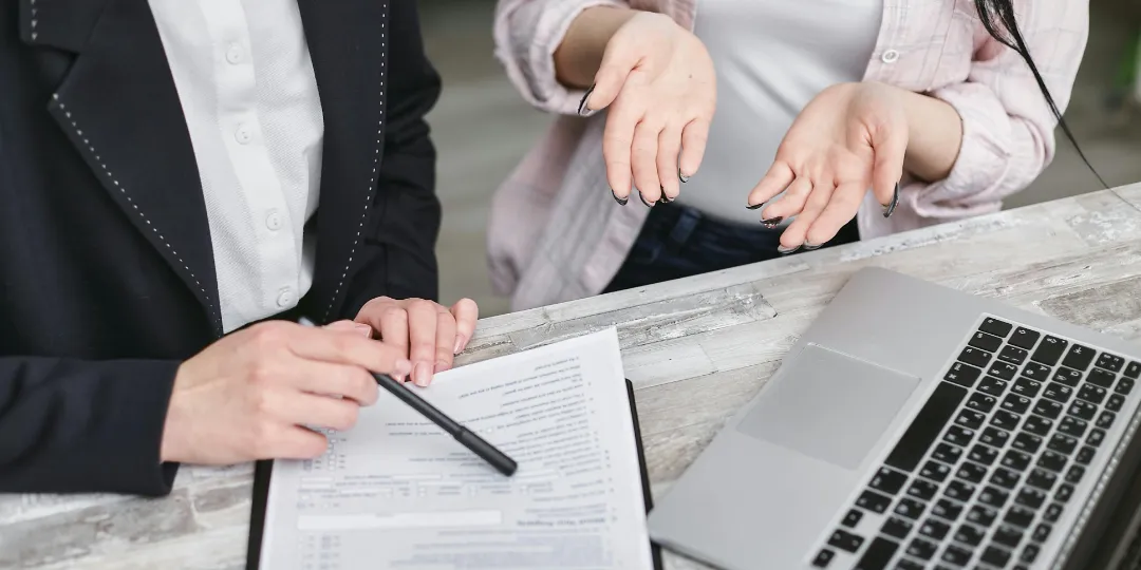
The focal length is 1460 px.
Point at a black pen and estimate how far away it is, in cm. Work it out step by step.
Position in the image: (443, 422)
Endpoints: (299, 322), (513, 472)
Size in the image = sqrt((513 - 299)^2 + (472 - 322)^2) = 261 px
Physical size: about 14.8 cm
Distance = focal length * physical size / size in the image = 1460 * 14.8 / 261 = 82.8 cm
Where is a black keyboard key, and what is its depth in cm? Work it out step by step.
Position in the image: (927, 426)
Endpoints: (896, 468), (956, 362)
Size in the image = sqrt((956 - 896)^2 + (468 - 362)^2) = 122 px
Physical size: about 6.9 cm
Distance = focal length * physical size / size in the image = 1460 * 6.9 / 122 = 82.6 cm
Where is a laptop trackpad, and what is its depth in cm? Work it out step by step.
Position in the image: (828, 406)
Endpoints: (737, 426), (917, 383)
Size in the image = sqrt((917 - 737)^2 + (426 - 383)^2) = 185 px
Physical size: about 10.9 cm
Distance = focal length * physical size / size in the image = 1460 * 10.9 / 185 = 86.0 cm
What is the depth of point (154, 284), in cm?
98.3
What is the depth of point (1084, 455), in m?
0.808
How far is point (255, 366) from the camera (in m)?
0.828
